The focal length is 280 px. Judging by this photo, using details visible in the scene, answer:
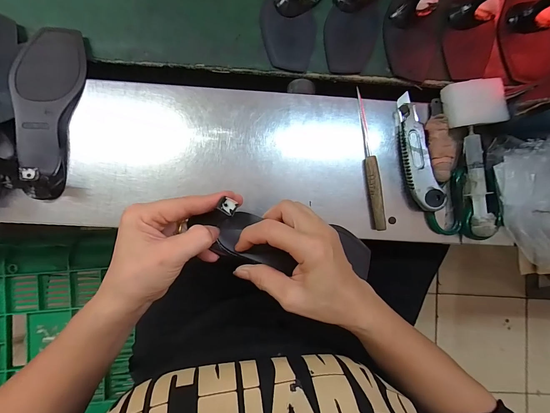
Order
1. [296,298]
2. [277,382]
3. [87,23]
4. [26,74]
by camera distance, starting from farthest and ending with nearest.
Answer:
[87,23]
[26,74]
[296,298]
[277,382]

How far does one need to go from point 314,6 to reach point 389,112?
0.643ft

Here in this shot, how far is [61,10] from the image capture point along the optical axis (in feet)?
1.318

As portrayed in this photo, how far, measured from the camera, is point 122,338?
10.52 inches

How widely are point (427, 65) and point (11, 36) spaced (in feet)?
1.905

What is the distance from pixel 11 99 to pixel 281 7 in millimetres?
377

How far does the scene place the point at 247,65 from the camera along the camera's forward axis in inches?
16.13

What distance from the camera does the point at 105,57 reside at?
400 mm

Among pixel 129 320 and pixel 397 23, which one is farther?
pixel 397 23

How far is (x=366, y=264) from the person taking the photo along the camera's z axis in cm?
35.5

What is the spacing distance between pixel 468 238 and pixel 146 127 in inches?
18.43

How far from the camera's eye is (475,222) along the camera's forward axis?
374 millimetres

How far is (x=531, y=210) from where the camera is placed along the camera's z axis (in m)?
0.330

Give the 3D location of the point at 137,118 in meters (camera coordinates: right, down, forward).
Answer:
(-0.185, -0.119, 0.380)

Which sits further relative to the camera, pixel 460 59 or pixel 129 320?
pixel 460 59

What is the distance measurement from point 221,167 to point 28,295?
21.15 inches

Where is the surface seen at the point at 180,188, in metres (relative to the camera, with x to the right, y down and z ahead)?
(-0.127, -0.024, 0.378)

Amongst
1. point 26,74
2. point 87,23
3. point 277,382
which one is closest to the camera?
point 277,382

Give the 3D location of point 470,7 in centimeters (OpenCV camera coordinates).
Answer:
(28.1, -28.6, 40.4)

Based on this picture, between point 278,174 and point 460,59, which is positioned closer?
point 278,174

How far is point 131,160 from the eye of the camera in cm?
37.5

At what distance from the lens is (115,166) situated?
37.4cm

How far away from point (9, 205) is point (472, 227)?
0.620 meters
